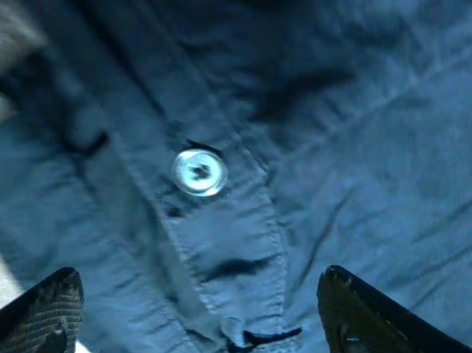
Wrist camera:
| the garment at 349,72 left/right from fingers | 6 cm to the right |
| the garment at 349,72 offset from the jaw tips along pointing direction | 7 cm |
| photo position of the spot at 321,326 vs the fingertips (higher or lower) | lower |
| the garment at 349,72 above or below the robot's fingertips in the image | above |
